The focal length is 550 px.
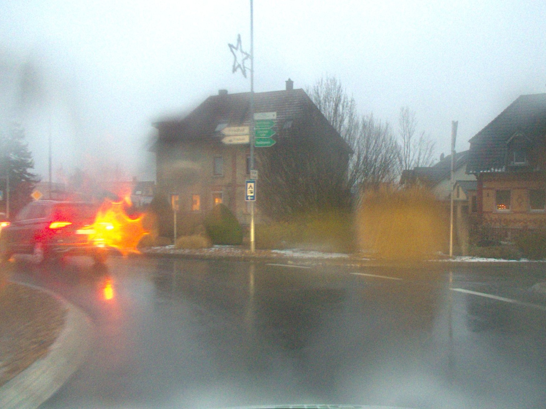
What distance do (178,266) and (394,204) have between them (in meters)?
7.81

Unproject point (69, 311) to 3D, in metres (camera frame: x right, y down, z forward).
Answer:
(-2.53, 1.27, 6.95)

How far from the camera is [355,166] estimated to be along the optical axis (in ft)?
74.0

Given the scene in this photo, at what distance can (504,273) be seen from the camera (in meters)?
15.7

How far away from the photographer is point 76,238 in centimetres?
1395

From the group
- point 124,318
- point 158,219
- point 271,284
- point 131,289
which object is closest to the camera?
point 124,318

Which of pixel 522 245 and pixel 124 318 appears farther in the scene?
pixel 522 245

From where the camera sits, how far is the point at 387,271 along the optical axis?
1578cm

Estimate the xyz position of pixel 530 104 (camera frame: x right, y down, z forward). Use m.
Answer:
(18.61, -6.93, 39.20)

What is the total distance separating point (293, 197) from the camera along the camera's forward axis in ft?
79.7

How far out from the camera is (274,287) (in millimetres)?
23036

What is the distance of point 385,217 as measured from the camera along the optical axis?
1599cm

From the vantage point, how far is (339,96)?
24597 mm

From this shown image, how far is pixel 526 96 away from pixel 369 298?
98.6 ft

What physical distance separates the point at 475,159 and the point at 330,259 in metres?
25.3

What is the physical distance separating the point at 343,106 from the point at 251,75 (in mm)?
7810

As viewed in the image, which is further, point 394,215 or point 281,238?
point 281,238

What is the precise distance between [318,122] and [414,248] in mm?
8935

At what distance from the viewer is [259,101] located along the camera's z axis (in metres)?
17.5

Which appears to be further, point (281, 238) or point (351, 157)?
point (351, 157)

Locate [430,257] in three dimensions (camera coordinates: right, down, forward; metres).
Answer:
(4.55, 1.45, 15.82)

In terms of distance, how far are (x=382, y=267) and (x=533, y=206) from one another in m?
31.9

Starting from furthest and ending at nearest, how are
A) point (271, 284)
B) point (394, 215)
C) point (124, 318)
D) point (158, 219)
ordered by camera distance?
1. point (158, 219)
2. point (271, 284)
3. point (394, 215)
4. point (124, 318)
